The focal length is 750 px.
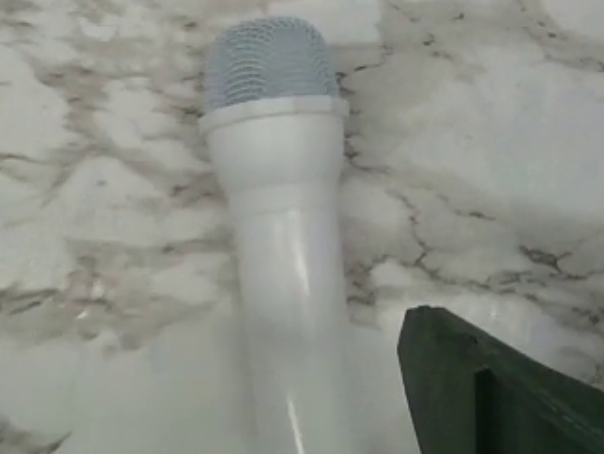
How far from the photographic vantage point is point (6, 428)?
264 millimetres

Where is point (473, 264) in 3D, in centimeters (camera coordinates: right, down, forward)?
(6.0, 1.3, 27.2)

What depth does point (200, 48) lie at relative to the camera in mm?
277

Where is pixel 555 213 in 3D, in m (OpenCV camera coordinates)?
(0.089, -0.005, 0.274)

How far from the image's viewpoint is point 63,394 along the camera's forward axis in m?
0.27

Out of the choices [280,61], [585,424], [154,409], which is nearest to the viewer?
[585,424]

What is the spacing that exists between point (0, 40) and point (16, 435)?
5.90 inches

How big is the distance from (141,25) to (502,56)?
0.438 feet

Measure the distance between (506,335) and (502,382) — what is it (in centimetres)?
17.5

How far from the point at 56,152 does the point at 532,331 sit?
0.18 meters

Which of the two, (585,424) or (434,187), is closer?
(585,424)

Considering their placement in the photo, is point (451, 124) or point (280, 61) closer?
point (280, 61)

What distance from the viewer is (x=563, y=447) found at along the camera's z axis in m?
0.09

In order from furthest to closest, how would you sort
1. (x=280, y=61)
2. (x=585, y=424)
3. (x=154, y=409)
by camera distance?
(x=154, y=409), (x=280, y=61), (x=585, y=424)

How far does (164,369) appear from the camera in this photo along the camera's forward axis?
0.27 metres

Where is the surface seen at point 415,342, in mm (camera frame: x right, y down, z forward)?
(21, 22, 147)

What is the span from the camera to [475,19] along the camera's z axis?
0.28m

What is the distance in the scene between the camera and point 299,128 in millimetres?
232

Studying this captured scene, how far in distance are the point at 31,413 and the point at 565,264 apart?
0.20 m

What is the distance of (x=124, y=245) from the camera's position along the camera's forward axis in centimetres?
27.1

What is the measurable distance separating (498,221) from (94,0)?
171mm

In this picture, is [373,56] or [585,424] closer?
[585,424]

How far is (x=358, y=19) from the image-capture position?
0.28 m
